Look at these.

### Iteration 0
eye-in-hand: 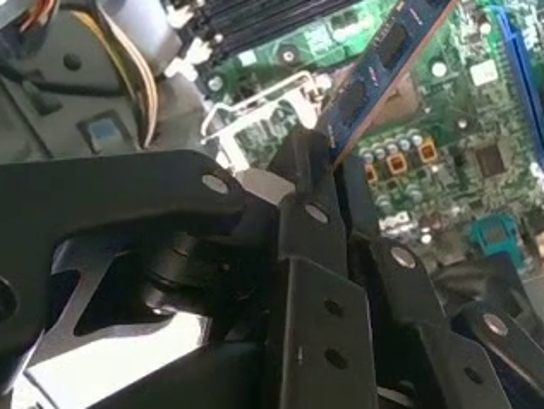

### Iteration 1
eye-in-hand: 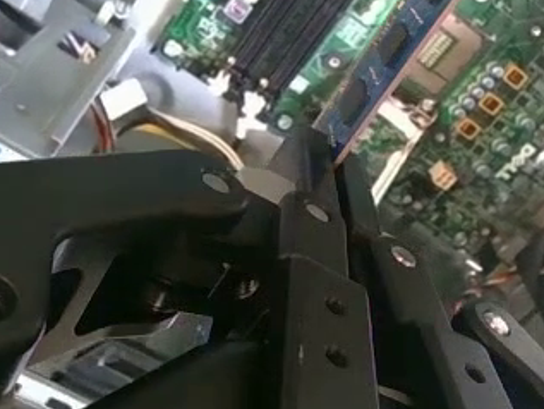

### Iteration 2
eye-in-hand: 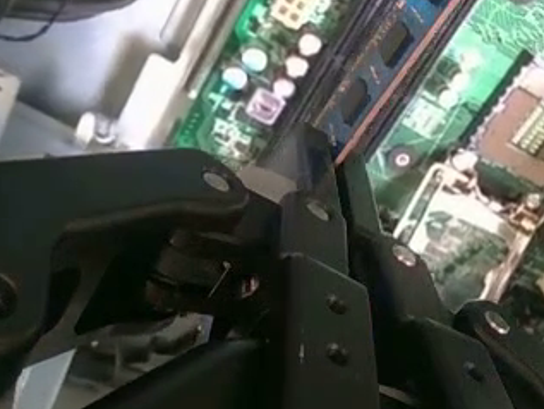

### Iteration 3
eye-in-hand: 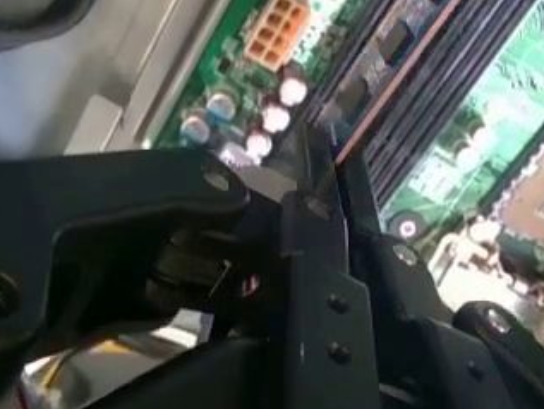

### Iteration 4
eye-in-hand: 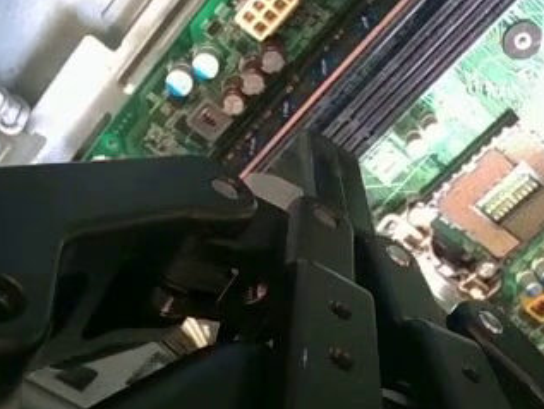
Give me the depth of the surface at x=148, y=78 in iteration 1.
376 millimeters
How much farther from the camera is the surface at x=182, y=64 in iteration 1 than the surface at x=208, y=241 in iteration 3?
255 millimeters
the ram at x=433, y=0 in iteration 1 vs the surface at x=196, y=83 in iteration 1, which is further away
the surface at x=196, y=83 in iteration 1
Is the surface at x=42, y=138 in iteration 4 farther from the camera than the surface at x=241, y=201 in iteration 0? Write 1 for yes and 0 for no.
1
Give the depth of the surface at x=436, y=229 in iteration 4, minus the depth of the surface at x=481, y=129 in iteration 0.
-148 millimeters
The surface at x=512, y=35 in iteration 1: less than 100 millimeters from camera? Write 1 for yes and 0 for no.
0
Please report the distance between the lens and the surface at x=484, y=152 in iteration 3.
197 millimeters
